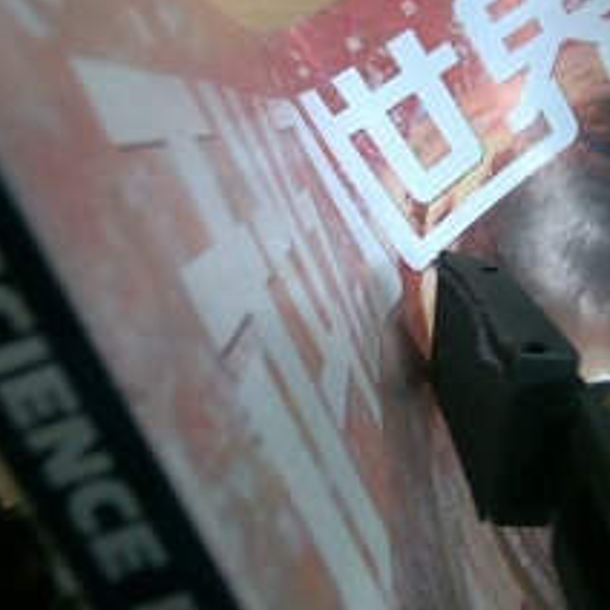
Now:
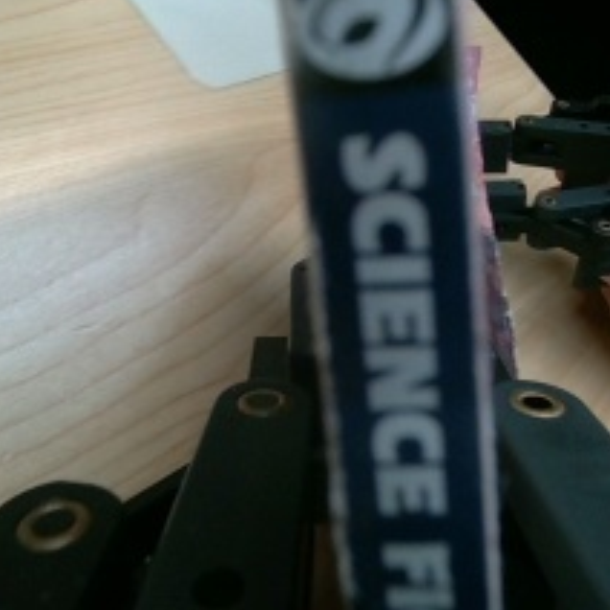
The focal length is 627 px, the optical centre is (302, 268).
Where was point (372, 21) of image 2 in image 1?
moved
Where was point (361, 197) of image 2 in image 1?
moved
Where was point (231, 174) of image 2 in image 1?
hidden
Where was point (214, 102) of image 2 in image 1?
out of view
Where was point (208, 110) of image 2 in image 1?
out of view
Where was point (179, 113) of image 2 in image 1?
out of view
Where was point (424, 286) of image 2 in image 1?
moved
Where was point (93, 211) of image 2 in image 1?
hidden
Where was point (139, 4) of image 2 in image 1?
out of view
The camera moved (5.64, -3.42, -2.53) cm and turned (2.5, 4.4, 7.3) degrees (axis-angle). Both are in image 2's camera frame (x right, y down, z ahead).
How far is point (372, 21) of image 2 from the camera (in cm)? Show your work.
Same point in image 1: it moved, so can't triangulate
Depth ≈ 3.4 cm
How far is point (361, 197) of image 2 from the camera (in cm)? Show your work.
Same point in image 1: it moved, so can't triangulate
Depth ≈ 3.7 cm
